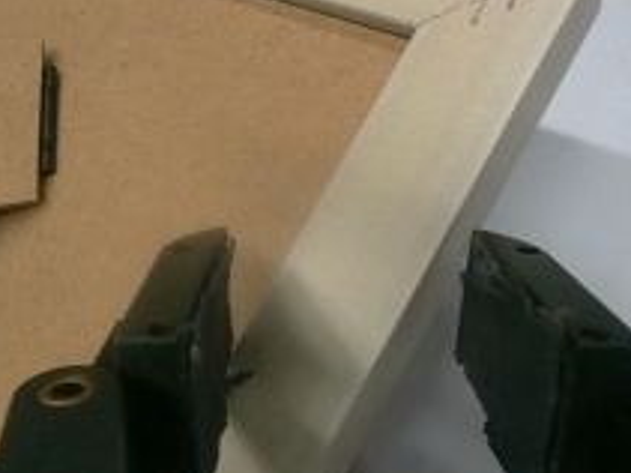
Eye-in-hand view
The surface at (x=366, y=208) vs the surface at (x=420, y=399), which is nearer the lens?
Between the surface at (x=366, y=208) and the surface at (x=420, y=399), the one more in the foreground is the surface at (x=366, y=208).
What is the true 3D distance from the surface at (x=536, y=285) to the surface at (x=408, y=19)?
Straight-line distance, the surface at (x=536, y=285) to the surface at (x=408, y=19): 0.060 m.
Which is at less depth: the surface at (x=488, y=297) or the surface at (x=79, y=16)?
Comparing the surface at (x=488, y=297) with the surface at (x=79, y=16), the nearer to the camera is the surface at (x=488, y=297).
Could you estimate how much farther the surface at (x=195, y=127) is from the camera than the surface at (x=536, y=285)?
Depth-wise, the surface at (x=195, y=127) exceeds the surface at (x=536, y=285) by 0.060 m.
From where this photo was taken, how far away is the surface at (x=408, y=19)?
The depth at the surface at (x=408, y=19) is 0.120 m.
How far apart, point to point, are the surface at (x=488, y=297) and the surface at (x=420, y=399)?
The surface at (x=488, y=297) and the surface at (x=420, y=399) sit about 0.076 m from each other.
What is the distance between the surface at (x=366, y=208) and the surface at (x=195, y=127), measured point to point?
The surface at (x=195, y=127) lies at a distance from the surface at (x=366, y=208) of about 0.053 m.
